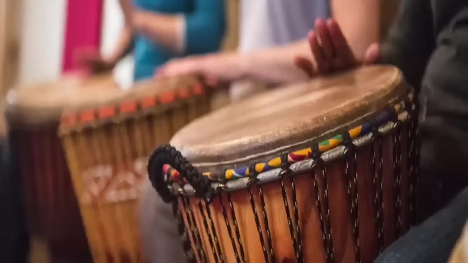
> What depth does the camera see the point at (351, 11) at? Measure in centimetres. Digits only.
119
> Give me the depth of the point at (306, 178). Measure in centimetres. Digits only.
90
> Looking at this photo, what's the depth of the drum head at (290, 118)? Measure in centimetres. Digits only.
93
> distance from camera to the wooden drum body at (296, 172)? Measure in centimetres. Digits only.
89
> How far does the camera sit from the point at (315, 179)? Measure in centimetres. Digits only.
90
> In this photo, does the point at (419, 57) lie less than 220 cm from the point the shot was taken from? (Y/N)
Y
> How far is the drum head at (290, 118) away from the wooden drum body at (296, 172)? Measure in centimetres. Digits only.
8
